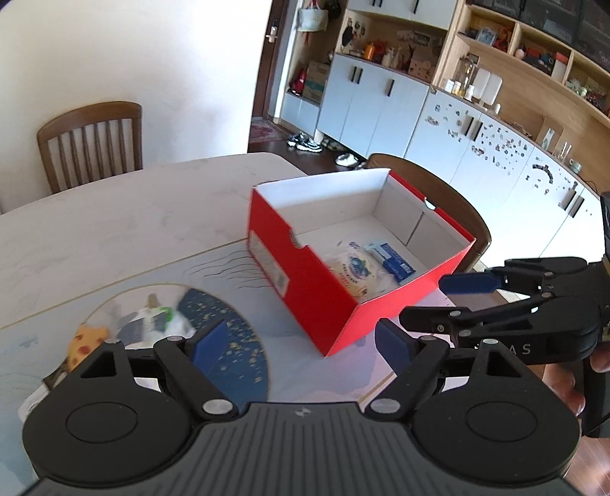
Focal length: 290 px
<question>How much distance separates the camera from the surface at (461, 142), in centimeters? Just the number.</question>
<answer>161</answer>
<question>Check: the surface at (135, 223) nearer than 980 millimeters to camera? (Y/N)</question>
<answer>Y</answer>
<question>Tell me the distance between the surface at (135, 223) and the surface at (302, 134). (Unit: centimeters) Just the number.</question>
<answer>257</answer>
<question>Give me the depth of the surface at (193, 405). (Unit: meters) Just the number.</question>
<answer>0.06</answer>
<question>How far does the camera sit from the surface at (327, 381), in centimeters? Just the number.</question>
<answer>30</answer>
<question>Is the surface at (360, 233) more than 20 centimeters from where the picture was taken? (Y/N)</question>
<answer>Y</answer>
